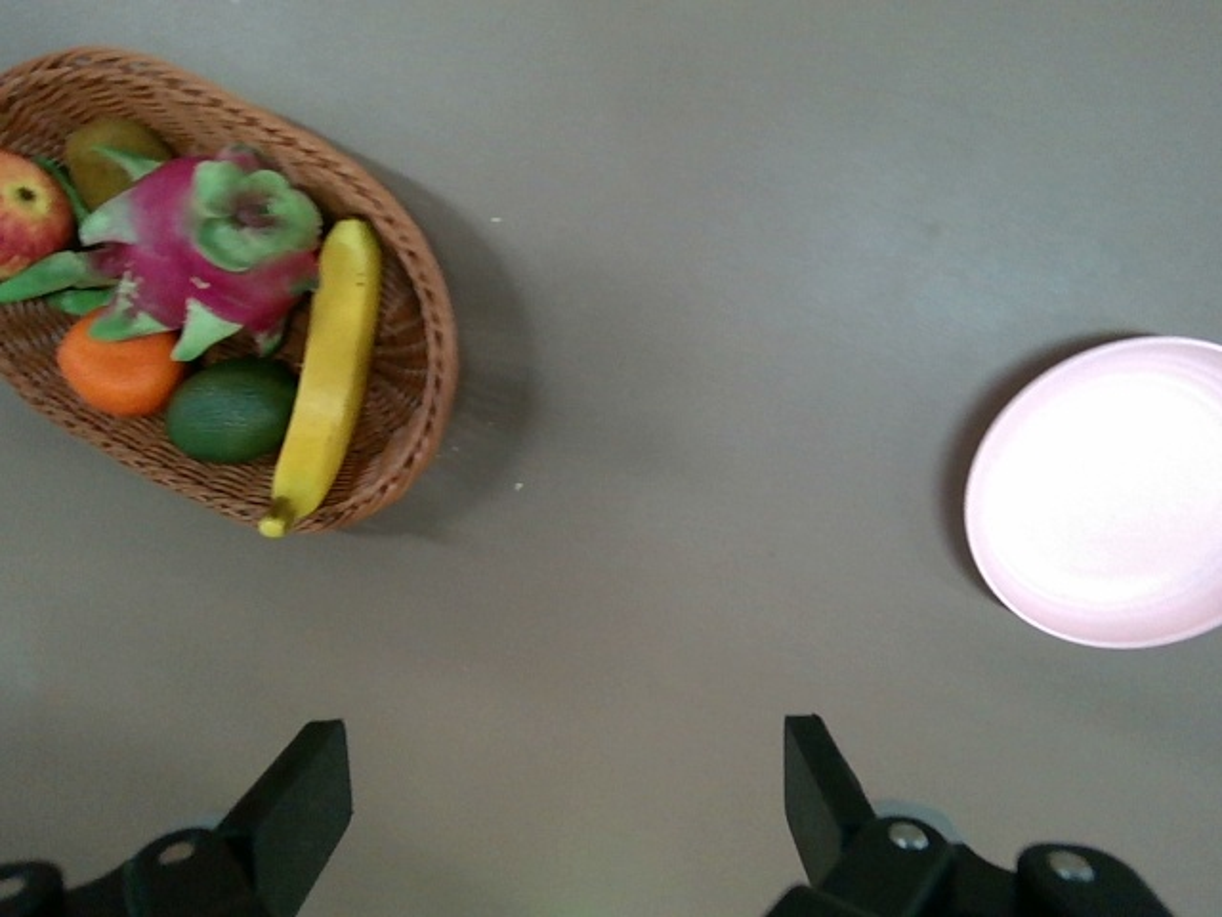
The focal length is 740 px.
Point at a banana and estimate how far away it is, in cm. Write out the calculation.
Pixel: (329, 375)
Edges: (296, 524), (366, 225)
Size in pixels = √((366 - 296)² + (524 - 225)²) = 307 px
Physical size ≈ 18.6 cm
Distance = focal length × physical size / size in pixels = 740 × 18.6 / 307 = 44.8 cm
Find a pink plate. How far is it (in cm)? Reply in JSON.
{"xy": [1108, 491], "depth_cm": 45.9}
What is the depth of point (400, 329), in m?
0.49
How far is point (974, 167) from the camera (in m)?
0.43
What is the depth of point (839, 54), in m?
0.42
